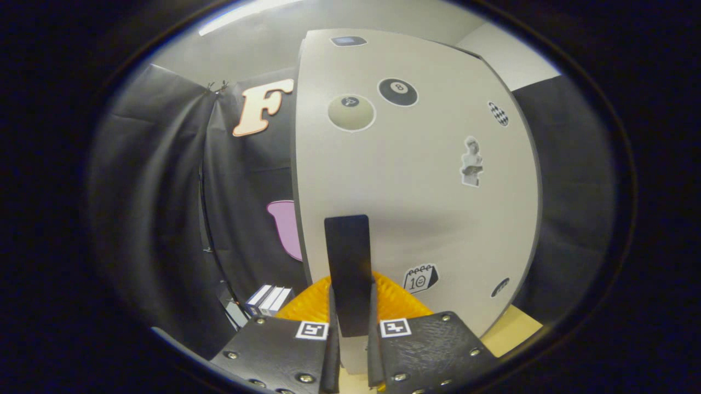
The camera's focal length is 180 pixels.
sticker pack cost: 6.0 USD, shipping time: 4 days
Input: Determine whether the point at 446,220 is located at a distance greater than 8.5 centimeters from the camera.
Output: yes
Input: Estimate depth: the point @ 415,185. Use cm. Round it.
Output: ~15 centimeters
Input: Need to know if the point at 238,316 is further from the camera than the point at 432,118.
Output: yes
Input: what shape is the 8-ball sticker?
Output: It's round, looking a bit oval through the fisheye lens.
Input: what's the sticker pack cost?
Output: The sticker pack costs 6.0 USD.
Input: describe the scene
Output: A fisheye view shows a gripper in front of a large pale panel with various stickers on it, holding or lined up with a dark upright bar. Black sheeting hangs on both sides, with a letter F and a purple shape on the left. There's a bright strip light overhead.
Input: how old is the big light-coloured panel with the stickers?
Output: Can't tell its age from the photo.
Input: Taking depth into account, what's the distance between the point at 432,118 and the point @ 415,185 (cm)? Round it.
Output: ~8 centimeters
